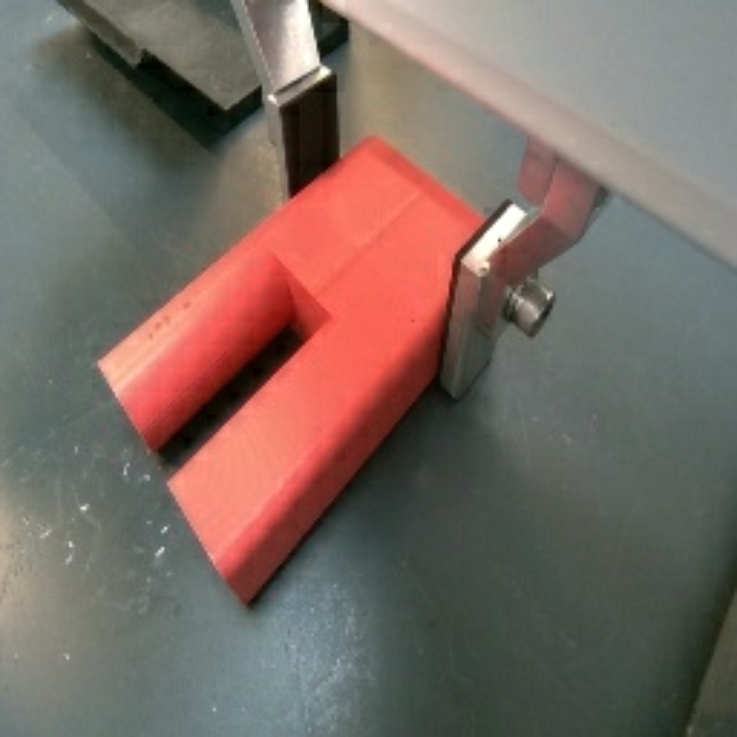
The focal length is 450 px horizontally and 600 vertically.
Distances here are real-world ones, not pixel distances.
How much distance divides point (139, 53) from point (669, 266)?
0.191 m

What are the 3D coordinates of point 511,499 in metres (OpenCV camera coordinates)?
(0.041, 0.027, 0.121)

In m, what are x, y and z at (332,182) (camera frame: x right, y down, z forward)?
(-0.009, -0.046, 0.147)

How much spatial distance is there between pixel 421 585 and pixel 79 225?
0.521 ft

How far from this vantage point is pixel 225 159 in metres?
0.185

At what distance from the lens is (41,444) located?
5.17 inches

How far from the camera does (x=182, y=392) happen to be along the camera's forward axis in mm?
120

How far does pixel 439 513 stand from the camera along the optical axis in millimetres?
120

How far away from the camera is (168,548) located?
4.62 inches

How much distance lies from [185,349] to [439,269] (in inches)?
2.76

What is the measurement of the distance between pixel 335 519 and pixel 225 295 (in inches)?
2.15

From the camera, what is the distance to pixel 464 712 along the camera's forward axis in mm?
100

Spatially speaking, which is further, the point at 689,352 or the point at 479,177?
the point at 479,177

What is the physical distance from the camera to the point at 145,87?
0.210m

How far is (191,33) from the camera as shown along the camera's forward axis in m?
0.215

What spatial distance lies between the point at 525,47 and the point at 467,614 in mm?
91

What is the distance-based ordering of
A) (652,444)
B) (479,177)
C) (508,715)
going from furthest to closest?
(479,177) > (652,444) > (508,715)

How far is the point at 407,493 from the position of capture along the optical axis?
12.2 cm

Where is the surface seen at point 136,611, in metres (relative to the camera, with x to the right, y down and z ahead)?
(-0.056, 0.045, 0.111)

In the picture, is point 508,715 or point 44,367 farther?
point 44,367

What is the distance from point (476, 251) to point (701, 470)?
7.9cm

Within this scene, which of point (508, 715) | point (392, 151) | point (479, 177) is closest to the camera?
point (508, 715)

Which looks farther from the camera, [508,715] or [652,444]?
[652,444]
